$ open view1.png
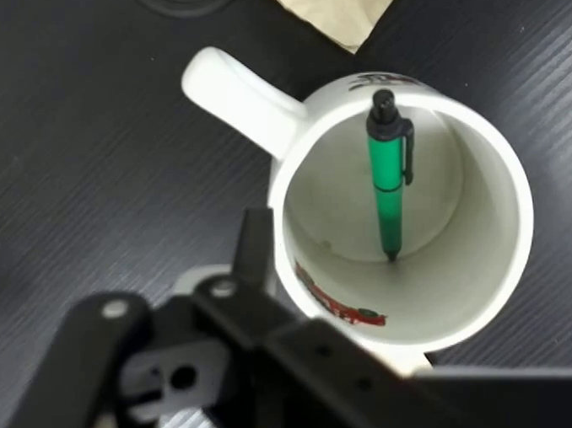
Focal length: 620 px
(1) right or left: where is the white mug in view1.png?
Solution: right
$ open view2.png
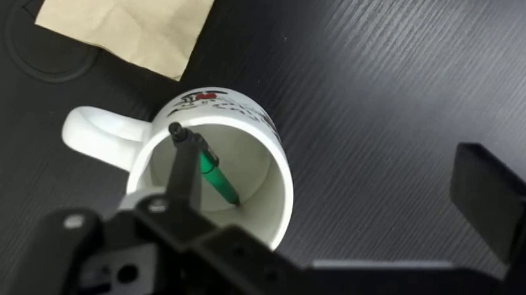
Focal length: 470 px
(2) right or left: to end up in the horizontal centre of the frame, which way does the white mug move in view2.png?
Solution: right
